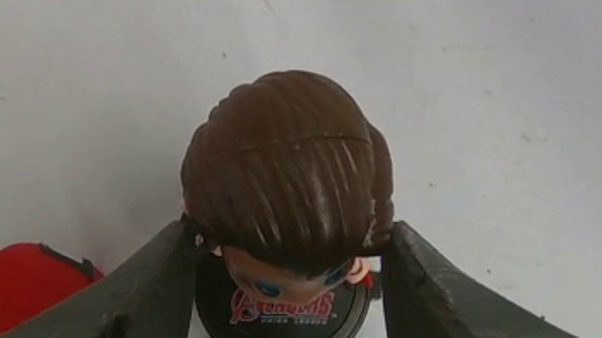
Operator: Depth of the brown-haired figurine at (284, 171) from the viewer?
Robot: Roughly 0.126 m.
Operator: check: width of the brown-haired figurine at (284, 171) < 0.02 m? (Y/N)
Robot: N.
